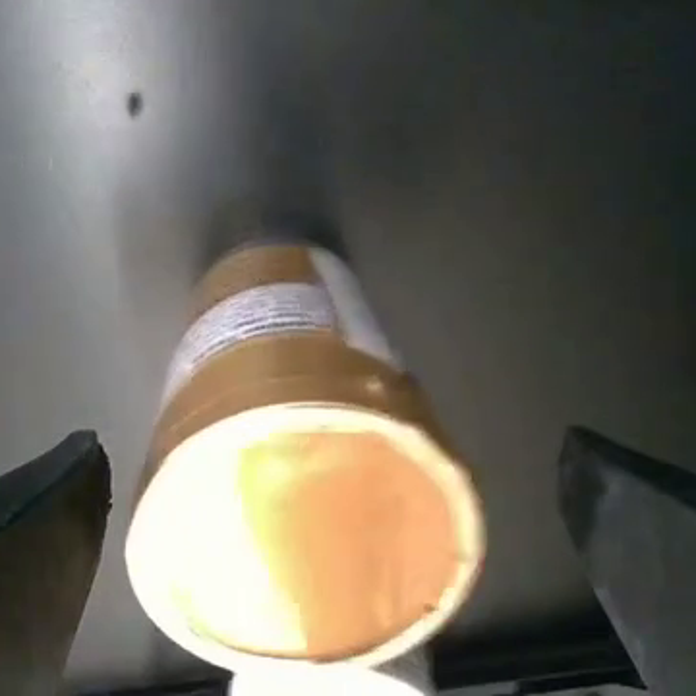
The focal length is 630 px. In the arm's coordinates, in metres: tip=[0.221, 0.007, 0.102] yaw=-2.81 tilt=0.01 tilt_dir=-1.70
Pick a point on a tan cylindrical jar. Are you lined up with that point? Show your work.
Tan cylindrical jar: pixel (298, 474)
Spot straight below the gripper: (332, 463)
Error right in the picture ≈ -0.006 m
Error up in the picture ≈ 0.002 m
Picture right, in the arm's axes = (cos(yaw), sin(yaw)) = (cos(-2.81), sin(-2.81)) = (-0.946, -0.326)
Picture up, in the arm's axes = (-sin(yaw), cos(yaw)) = (0.326, -0.946)
Move = error right * picture right + error up * picture up = -0.006 * (-0.946, -0.326) + 0.002 * (0.326, -0.946) = (0.006, 0.000) m
Goal = tip + move = (0.221, 0.007) + (0.006, 0.000) = (0.227, 0.007) m
Length of the move = sqrt(0.006^2 + 0.000^2) = 0.006 m
Lined up (within 0.02 m)? 0.006 < 0.02, so yes
